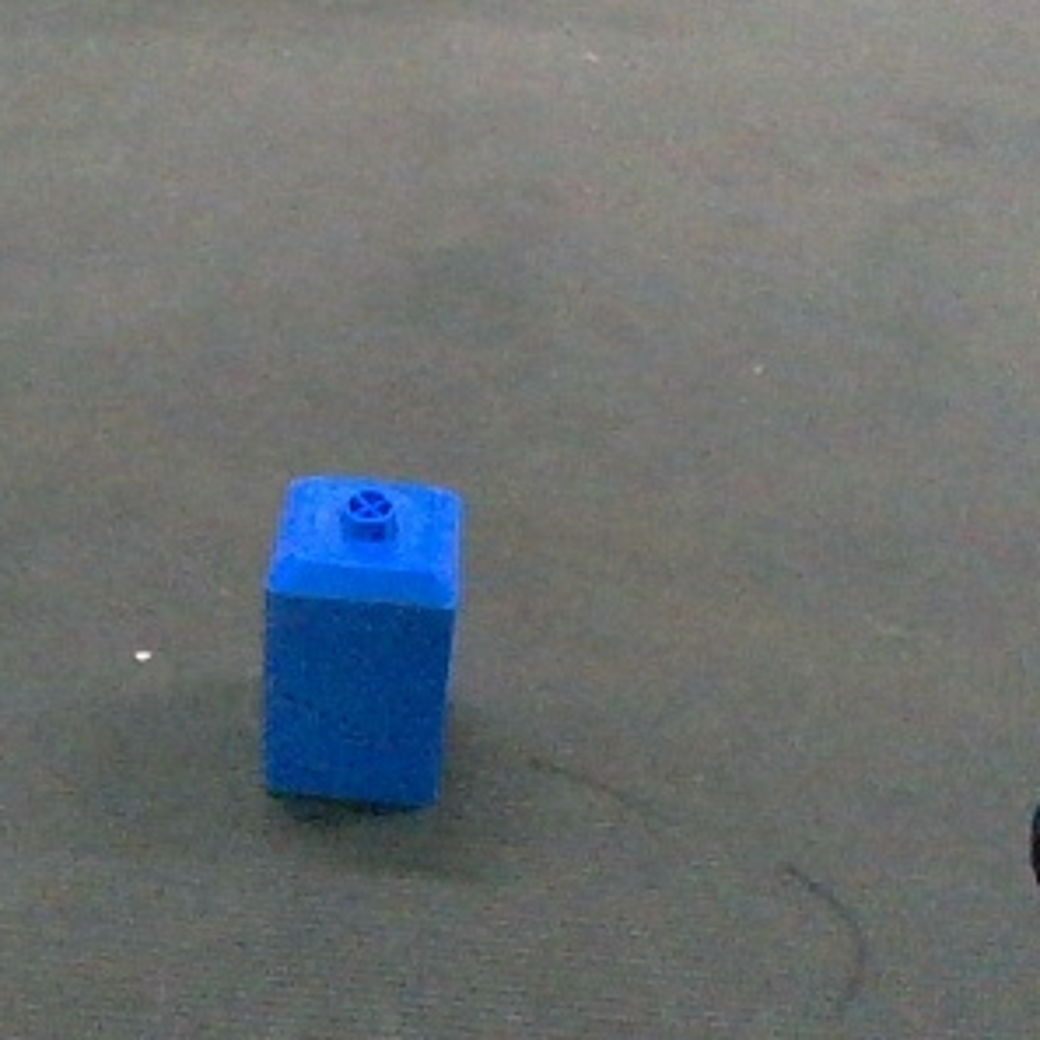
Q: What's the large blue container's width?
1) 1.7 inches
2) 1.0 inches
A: 1
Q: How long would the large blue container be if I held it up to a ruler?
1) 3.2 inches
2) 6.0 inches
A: 1
